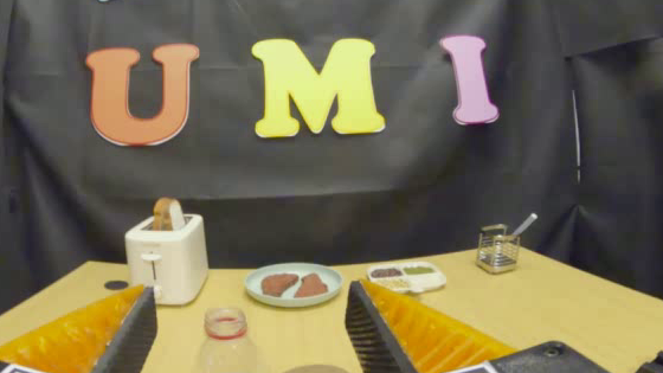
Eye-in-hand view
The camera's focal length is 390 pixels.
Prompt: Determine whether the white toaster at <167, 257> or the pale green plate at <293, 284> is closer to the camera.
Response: the white toaster

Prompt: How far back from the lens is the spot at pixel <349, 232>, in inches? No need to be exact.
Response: 40 in

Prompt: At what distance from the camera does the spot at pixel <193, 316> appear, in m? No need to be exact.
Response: 0.60 m

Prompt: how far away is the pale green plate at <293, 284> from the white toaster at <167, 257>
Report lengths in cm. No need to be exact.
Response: 25 cm

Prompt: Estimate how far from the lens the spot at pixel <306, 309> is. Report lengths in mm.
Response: 639 mm

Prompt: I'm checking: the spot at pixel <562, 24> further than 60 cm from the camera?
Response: yes

